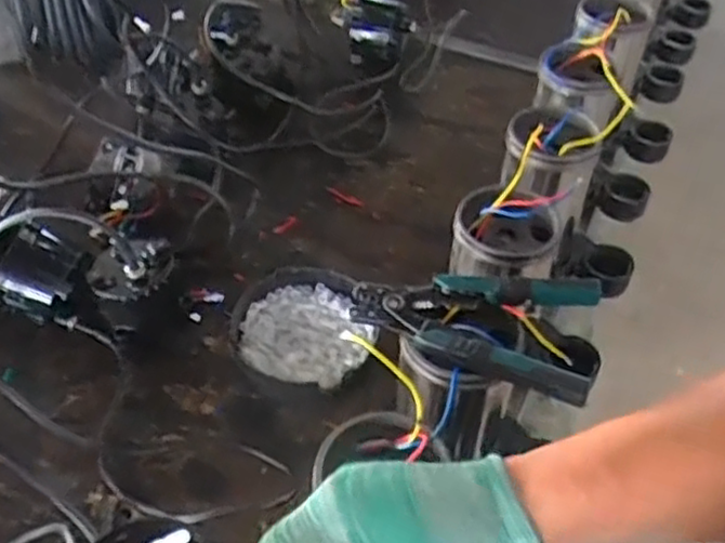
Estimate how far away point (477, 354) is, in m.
0.536
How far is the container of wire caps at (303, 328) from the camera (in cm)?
75.4
